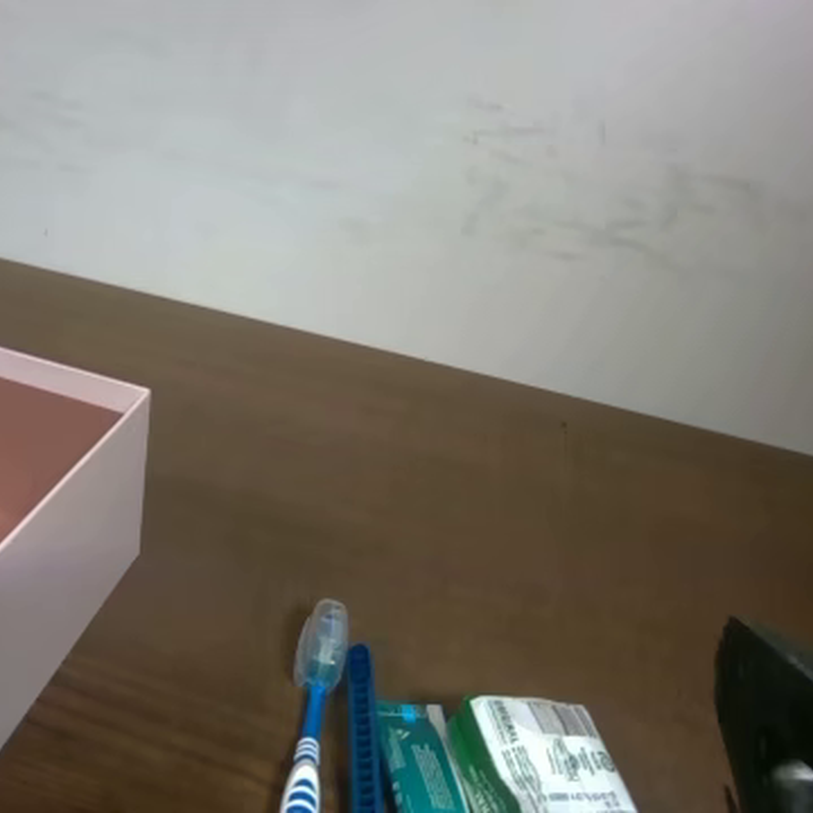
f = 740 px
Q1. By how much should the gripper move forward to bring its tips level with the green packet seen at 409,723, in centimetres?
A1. 14.2

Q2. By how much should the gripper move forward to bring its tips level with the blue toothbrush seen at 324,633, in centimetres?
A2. 17.1

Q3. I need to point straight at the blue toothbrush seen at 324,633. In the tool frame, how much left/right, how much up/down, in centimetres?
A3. 0.5 right; 14.7 down

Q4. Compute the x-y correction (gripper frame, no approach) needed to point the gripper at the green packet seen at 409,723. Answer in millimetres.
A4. 39 right; 167 down

